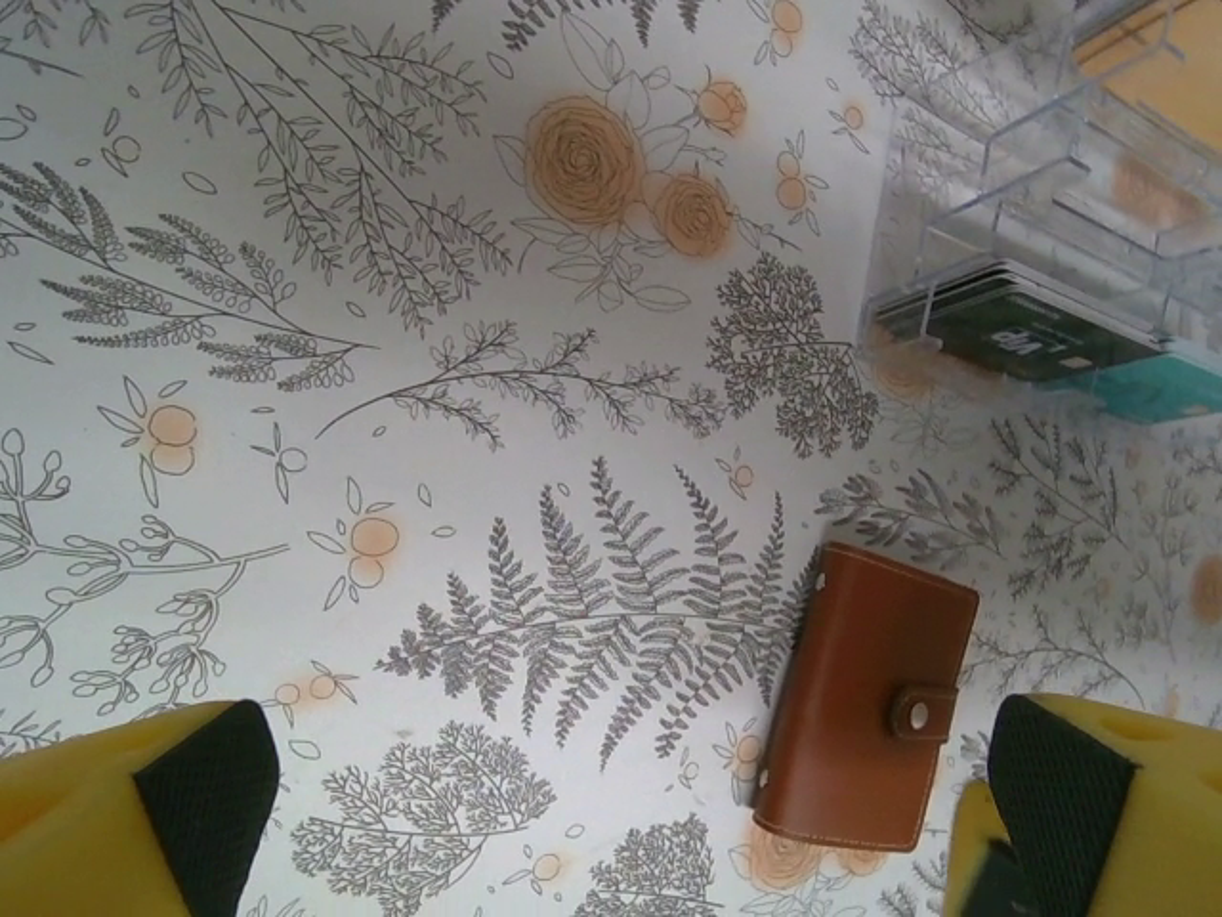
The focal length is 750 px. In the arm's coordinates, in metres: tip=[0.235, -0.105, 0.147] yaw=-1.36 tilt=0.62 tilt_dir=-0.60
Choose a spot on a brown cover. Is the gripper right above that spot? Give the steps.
Brown cover: pixel (846, 778)
Where the gripper would land: (412, 566)
Error right in the image ≈ 0.149 m
Error up in the image ≈ -0.090 m
Image right, in the arm's axes = (cos(yaw), sin(yaw)) = (cos(-1.36), sin(-1.36)) = (0.209, -0.978)
Image up, in the arm's axes = (-sin(yaw), cos(yaw)) = (0.978, 0.209)
Move = error right * image right + error up * image up = 0.149 * (0.209, -0.978) + (-0.090) * (0.978, 0.209) = (-0.057, -0.165) m
Goal = tip + move = (0.235, -0.105) + (-0.057, -0.165) = (0.178, -0.270) m
Distance to move = sqrt((-0.057)^2 + (-0.165)^2) = 0.175 m
Lined up (within 0.02 m)? 0.175 >= 0.02, so no
